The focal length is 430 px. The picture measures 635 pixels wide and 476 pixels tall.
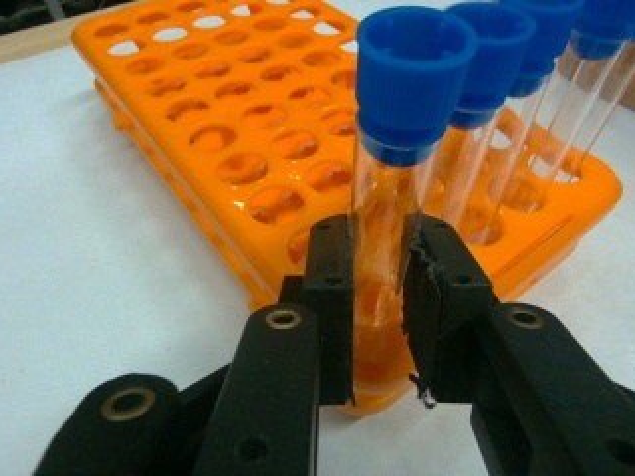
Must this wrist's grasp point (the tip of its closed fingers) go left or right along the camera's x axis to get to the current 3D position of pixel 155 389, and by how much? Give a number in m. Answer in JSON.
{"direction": "left", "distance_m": 0.038}

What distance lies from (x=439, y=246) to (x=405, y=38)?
1.60 inches

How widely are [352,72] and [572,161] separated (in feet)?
0.328

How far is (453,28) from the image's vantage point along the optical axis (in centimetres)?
5.9

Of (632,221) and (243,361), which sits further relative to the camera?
(632,221)

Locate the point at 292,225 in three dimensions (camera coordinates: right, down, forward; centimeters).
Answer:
(-0.8, -0.4, 13.8)

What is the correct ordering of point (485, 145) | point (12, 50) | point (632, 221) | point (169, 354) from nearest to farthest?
point (485, 145) < point (169, 354) < point (632, 221) < point (12, 50)

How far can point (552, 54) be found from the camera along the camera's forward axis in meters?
0.086

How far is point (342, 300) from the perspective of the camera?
0.258ft

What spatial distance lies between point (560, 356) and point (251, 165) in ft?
0.404

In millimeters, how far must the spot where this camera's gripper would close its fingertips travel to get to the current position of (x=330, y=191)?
46

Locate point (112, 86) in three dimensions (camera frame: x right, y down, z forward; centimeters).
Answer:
(-9.2, -6.8, 19.7)

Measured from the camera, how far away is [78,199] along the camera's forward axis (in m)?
0.217

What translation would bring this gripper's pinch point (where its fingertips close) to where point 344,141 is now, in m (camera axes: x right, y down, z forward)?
(-0.005, -0.044, 0.050)

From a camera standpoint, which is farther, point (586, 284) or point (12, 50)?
point (12, 50)

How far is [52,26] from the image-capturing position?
38.2 centimetres

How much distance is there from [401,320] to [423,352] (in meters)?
0.013

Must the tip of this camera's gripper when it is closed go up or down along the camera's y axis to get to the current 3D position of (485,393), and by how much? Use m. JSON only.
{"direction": "down", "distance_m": 0.019}

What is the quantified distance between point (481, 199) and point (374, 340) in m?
0.057

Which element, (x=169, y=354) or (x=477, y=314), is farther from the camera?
(x=169, y=354)

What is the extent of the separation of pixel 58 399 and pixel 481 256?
0.151m

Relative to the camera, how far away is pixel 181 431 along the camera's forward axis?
2.45 inches

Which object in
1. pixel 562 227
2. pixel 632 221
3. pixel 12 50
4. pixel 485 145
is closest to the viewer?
pixel 485 145

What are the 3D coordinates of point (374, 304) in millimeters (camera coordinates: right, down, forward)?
(12, 14, 91)

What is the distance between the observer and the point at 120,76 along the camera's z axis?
7.78 inches

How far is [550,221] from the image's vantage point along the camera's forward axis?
134mm

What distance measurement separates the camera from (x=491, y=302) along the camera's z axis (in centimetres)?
7.5
